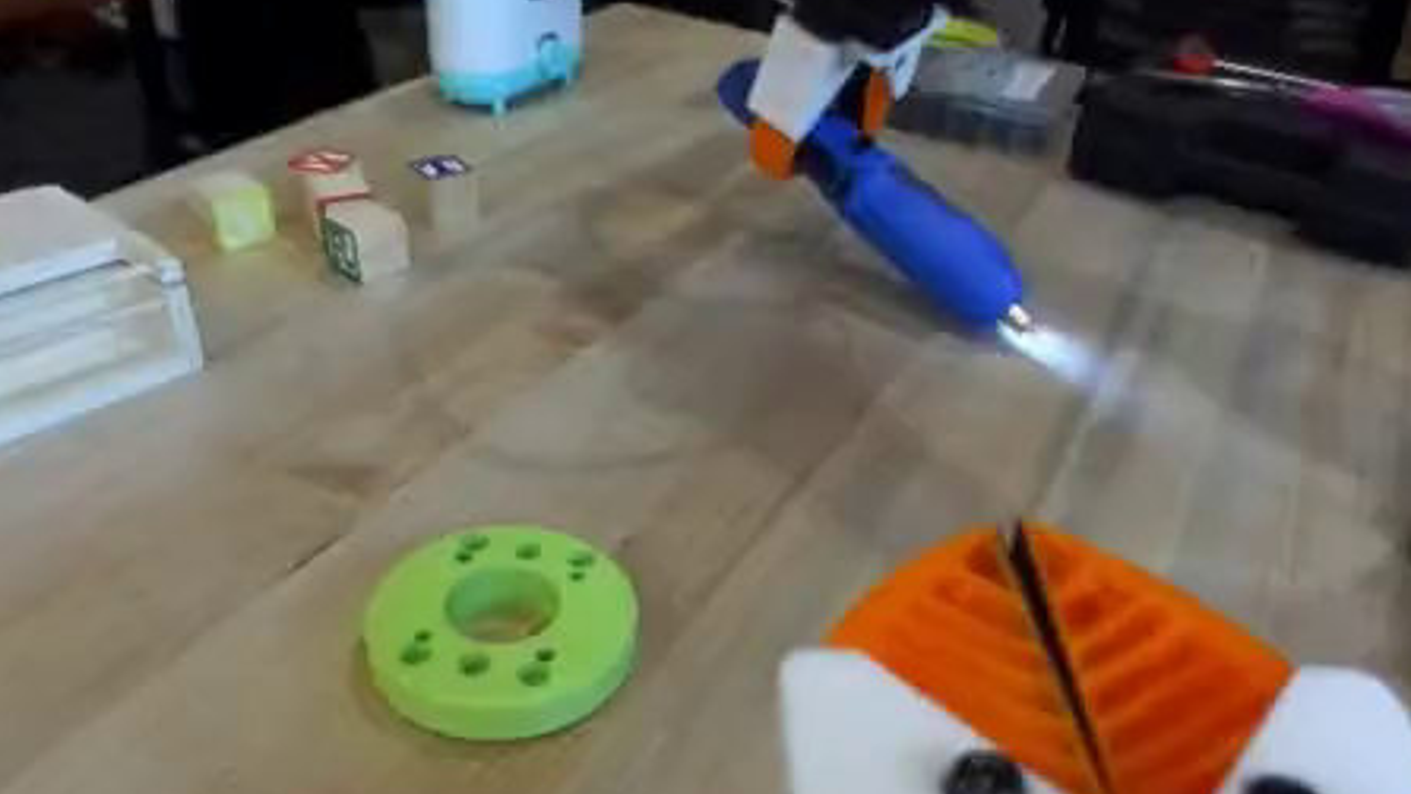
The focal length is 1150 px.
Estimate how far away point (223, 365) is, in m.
0.52
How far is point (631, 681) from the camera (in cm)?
38.5
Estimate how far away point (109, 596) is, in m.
0.40
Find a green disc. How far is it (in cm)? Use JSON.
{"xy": [501, 618], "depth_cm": 39.8}
